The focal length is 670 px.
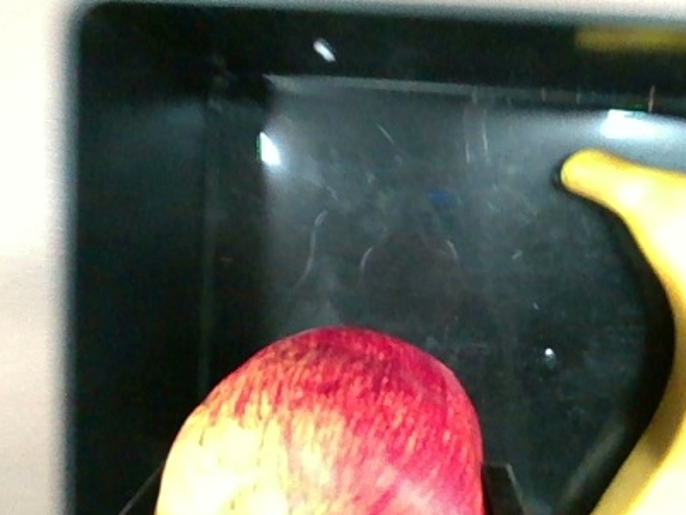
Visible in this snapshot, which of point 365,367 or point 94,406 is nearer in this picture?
point 365,367

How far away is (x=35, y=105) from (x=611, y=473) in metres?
0.30

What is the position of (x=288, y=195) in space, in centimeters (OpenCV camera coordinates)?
(-2.3, -2.6, 28.7)

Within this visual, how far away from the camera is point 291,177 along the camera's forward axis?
11.25 inches

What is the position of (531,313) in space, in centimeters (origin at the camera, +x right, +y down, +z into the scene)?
(7.9, 2.4, 27.6)

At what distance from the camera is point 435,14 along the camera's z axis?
179 mm

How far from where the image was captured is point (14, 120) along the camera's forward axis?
304 mm

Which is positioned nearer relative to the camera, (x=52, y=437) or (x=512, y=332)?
(x=512, y=332)

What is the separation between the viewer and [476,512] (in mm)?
122

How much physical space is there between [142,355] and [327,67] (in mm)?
131

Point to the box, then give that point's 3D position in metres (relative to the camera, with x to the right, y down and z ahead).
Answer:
(151, 274), at (-0.071, 0.006, 0.249)

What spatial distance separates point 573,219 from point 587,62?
0.232 feet

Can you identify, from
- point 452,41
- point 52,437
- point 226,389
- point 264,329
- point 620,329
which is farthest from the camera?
point 52,437

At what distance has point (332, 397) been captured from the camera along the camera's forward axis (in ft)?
0.41

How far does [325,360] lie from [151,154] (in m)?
0.14

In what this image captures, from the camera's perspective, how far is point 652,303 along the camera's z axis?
267 mm

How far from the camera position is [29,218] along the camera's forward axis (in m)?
0.31

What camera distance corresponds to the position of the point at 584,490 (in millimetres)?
282
